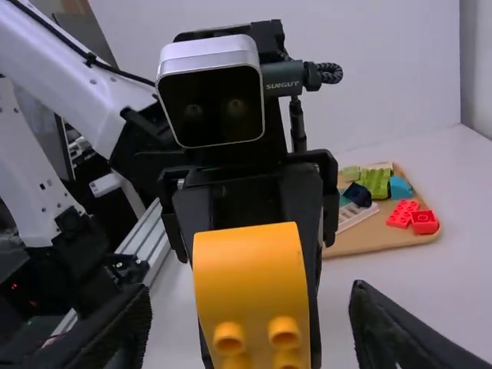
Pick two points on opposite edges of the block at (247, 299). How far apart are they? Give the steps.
Actual span ≈ 3.2 cm
Opposite edges: (196, 305), (307, 294)
Apparent span = √((307 − 196)² + (305 − 294)²) = 112 px
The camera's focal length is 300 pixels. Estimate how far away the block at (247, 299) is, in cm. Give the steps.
Distance from the camera = focal length × actual span ÷ apparent span = 300 × 3.2 ÷ 112 = 8.6 cm
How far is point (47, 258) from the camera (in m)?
0.368
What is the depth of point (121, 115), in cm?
24.0
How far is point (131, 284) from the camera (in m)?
0.497
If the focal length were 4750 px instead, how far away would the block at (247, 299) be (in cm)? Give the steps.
Distance from the camera = focal length × actual span ÷ apparent span = 4750 × 3.2 ÷ 112 = 135.7 cm
